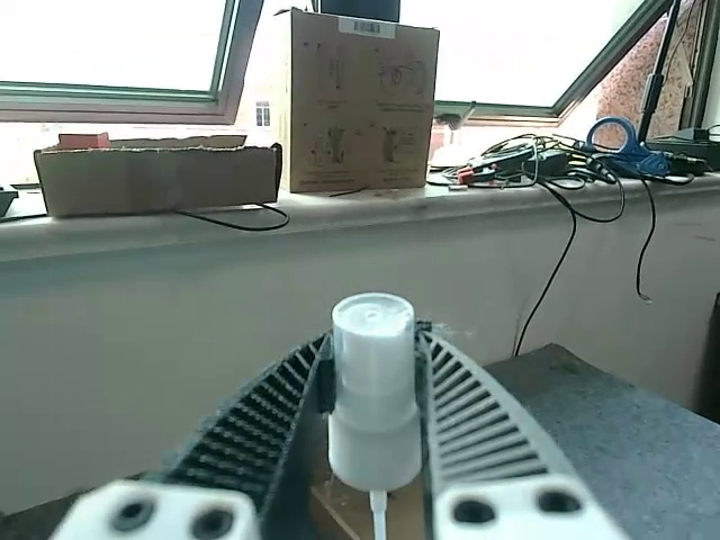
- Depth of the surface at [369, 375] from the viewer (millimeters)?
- About 128 mm from the camera.
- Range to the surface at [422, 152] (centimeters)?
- The camera is 62.1 cm from the surface at [422, 152].
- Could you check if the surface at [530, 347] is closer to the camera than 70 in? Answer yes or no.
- yes
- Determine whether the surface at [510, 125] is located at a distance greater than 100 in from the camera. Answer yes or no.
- no
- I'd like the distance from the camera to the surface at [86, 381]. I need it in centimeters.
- Approximately 47.0 cm.
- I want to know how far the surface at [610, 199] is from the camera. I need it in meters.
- Approximately 0.744 m.
